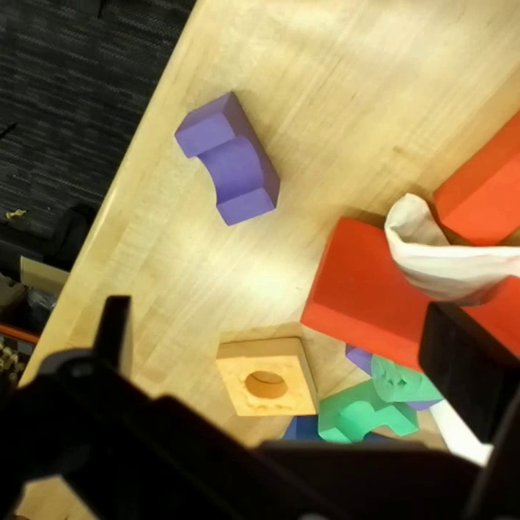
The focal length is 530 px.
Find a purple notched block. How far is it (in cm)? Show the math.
Location: (214, 136)
Endpoints: (209, 172), (261, 145)
Size in the image = √((261 - 209)² + (172 - 145)²) = 59 px
Actual size ≈ 4.0 cm
Depth = focal length × actual size / size in the image = 530 × 4.0 / 59 = 35.9 cm
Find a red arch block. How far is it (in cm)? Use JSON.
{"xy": [365, 305], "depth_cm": 34.2}
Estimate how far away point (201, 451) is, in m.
0.084
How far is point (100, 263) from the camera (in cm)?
47.4
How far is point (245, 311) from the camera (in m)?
0.467
